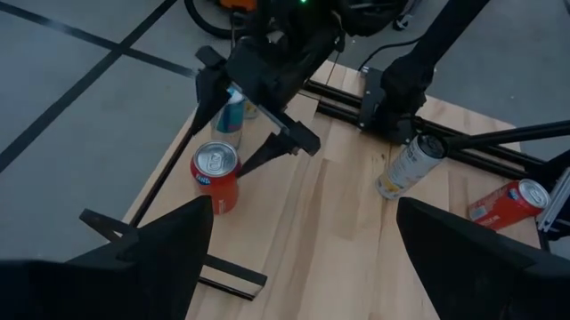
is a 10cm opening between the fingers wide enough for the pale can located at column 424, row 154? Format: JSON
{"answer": true}
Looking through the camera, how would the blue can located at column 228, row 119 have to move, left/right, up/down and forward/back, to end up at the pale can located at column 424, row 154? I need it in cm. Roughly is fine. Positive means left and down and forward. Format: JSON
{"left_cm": -30, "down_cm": 5, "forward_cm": 1}
